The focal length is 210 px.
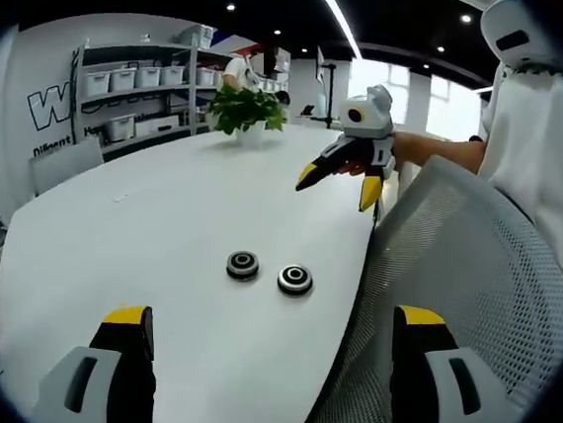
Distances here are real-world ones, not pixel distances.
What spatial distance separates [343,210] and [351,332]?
0.936ft

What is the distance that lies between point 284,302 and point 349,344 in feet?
0.305

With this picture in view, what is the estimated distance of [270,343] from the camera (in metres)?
0.187

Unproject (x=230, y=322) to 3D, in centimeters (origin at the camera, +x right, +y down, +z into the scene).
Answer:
(-5.7, 12.4, 20.6)

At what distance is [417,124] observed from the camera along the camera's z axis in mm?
4177

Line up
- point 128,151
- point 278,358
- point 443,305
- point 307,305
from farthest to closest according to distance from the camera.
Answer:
1. point 128,151
2. point 307,305
3. point 278,358
4. point 443,305

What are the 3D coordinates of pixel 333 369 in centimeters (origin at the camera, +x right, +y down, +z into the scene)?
(5.2, 15.9, 16.3)

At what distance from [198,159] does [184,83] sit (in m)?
2.093

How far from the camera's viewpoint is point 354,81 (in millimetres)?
4523

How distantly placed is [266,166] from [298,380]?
2.080 ft

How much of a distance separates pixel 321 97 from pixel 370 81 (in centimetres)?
361.2

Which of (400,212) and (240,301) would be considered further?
(400,212)

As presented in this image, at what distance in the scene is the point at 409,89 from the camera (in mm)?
3908

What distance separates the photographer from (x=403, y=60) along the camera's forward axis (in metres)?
3.603

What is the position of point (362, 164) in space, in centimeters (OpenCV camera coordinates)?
(13.6, -7.9, 32.5)

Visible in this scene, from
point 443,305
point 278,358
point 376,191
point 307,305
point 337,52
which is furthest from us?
point 337,52

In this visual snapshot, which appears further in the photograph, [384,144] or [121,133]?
[121,133]

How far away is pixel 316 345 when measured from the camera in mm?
185

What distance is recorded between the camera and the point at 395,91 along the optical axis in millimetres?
4109

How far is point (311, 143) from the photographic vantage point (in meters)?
1.102

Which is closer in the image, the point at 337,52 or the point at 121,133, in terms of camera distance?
the point at 121,133

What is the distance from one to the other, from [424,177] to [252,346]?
34.6cm

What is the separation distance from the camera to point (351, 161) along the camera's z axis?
0.322m
